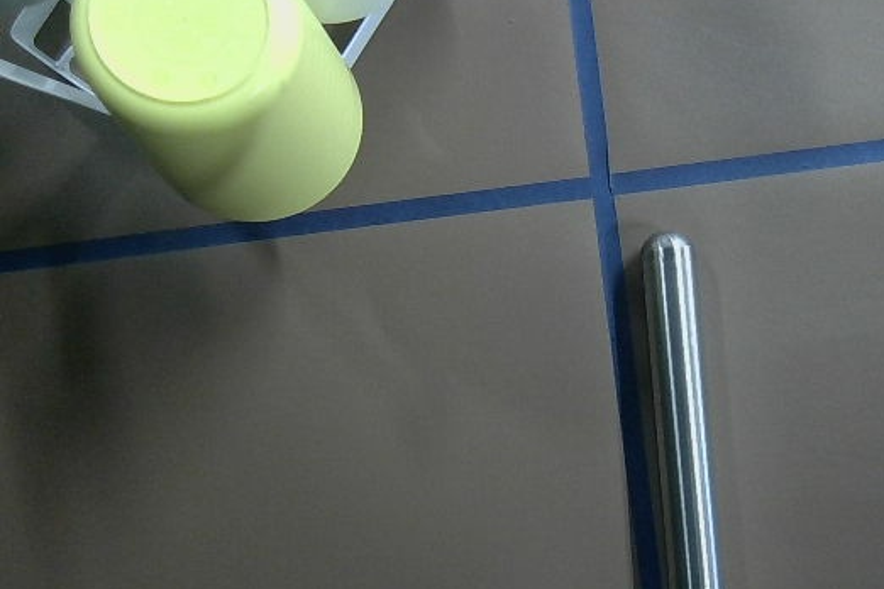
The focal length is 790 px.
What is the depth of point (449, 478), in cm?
35.8
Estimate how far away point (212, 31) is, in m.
0.200
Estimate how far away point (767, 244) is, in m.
0.355
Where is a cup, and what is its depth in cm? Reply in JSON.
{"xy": [200, 48], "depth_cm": 19.9}
